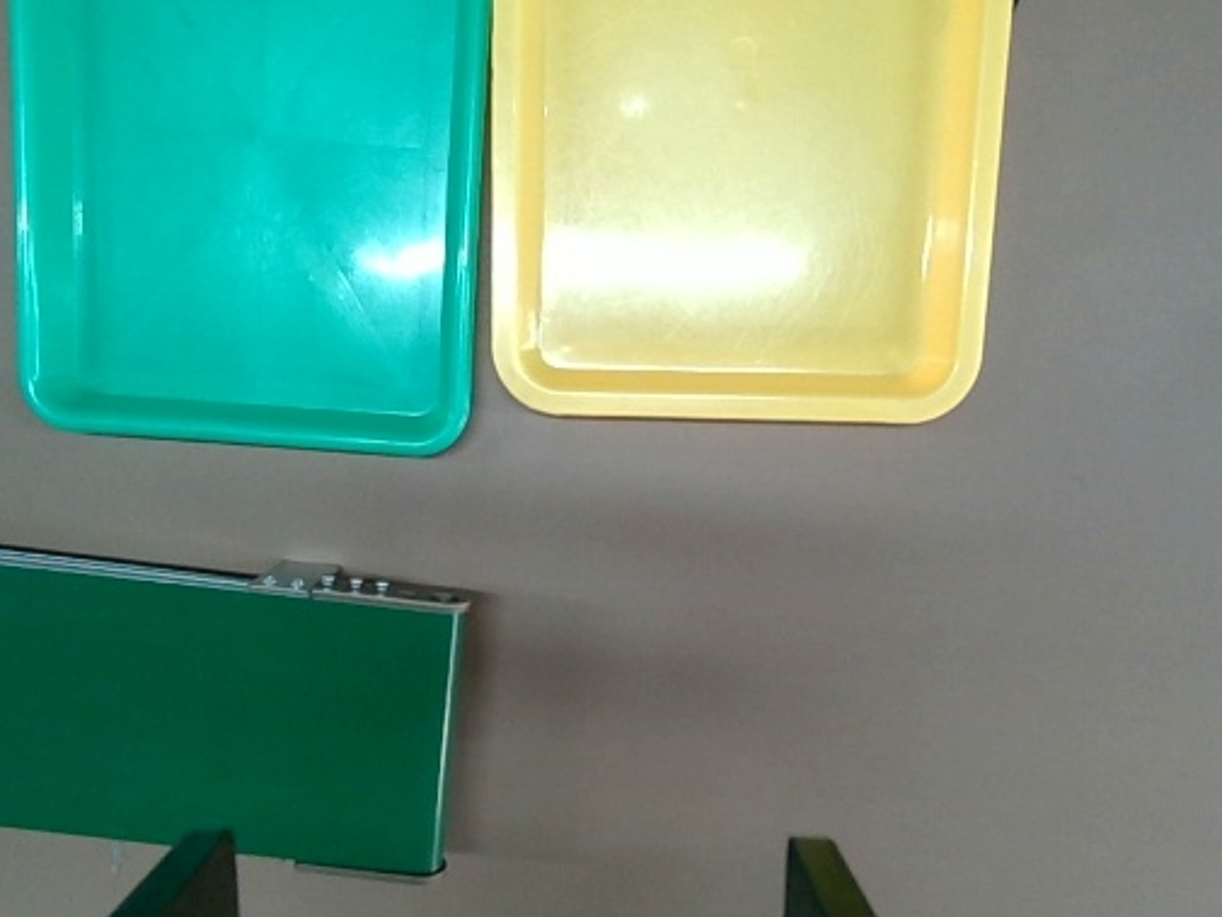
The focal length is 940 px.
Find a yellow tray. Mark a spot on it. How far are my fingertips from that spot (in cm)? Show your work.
Where the fingertips would meet: at (520, 860), depth ≈ 16.4 cm
Yellow tray: at (746, 158), depth ≈ 51.3 cm
Forward = object depth − fingertip depth = 51.3 − 16.4 = 34.9 cm
Right of the fingertips ≈ 10.1 cm
Down from the fingertips ≈ -25.8 cm
Straight-line distance = √(forward² + right² + down²) = √(34.9² + 10.1² + (-25.8)²) = 44.6 cm
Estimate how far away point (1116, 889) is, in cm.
57.7
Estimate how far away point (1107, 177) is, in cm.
51.0
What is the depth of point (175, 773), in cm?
50.4
